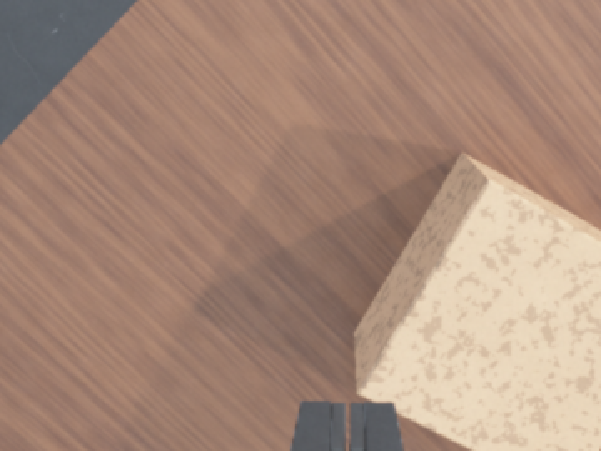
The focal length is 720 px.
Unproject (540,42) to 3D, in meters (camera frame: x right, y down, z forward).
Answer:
(0.072, -0.055, 0.215)

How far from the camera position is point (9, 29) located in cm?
22.4

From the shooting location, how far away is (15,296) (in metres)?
0.246

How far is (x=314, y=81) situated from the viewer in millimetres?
222

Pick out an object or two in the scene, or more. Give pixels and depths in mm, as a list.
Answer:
- box (518, 328): 192 mm

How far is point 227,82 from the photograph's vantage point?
8.80 inches

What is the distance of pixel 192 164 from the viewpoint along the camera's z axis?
0.231 metres

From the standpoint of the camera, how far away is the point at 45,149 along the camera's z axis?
0.232 metres

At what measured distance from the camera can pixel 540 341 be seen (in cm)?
19.3

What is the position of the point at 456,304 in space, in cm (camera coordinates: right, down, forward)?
(4.2, 2.1, 19.2)

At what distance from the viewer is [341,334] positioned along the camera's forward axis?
0.798 ft
